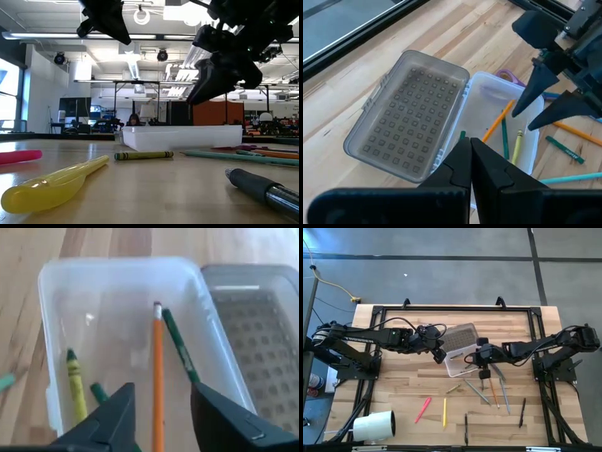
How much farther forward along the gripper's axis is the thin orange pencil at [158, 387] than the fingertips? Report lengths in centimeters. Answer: 7.7 cm
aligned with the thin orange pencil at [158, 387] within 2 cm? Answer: No
